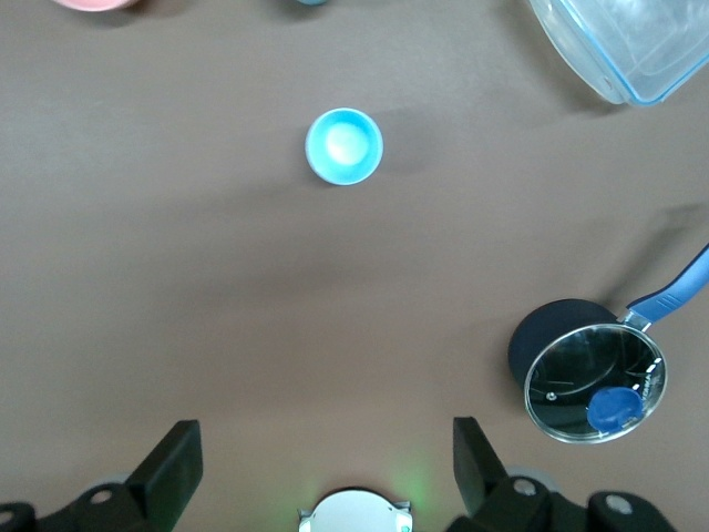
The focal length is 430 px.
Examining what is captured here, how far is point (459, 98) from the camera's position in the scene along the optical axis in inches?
19.48

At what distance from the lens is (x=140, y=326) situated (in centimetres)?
60.3

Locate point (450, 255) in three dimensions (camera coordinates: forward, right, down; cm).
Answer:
(55.9, 12.1, -1.6)

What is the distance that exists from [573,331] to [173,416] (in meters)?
0.578

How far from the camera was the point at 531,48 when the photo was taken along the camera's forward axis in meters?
0.475

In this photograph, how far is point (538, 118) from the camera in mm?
499

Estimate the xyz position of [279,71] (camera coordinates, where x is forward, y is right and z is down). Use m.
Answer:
(0.490, -0.089, -0.226)

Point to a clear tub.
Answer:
[632,44]

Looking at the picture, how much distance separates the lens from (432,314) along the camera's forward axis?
588 mm

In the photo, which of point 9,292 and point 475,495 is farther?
point 9,292

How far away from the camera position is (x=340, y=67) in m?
0.488

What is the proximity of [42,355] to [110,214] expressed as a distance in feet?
0.830

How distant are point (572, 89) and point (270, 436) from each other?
2.057ft

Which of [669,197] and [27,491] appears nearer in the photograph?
[669,197]

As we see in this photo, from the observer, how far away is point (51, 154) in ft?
1.728

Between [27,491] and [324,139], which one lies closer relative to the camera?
[324,139]

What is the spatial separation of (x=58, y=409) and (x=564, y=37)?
844 mm

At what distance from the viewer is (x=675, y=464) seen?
66.4 cm

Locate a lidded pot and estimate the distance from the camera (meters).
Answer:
[595, 382], 0.539 meters
